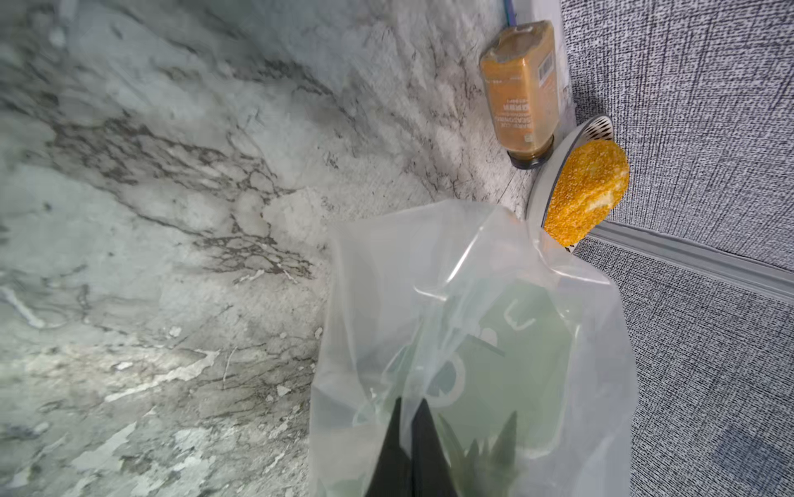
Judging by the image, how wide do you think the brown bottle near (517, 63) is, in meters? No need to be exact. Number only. 0.06
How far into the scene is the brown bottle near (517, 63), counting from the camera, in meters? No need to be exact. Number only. 0.20
